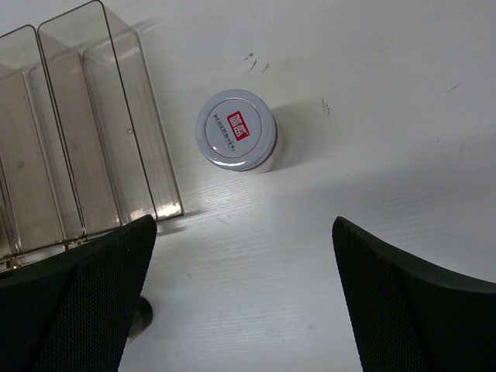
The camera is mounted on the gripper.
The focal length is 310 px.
Where along the depth axis is the purplish lid located at (237, 129), counting from the camera? Answer in a sentence.
Its depth is about 228 mm.
How far to the left or right of where the gripper is pointing is the purplish lid located at (237, 129)? Tell me briefly.
Just about 8 mm left.
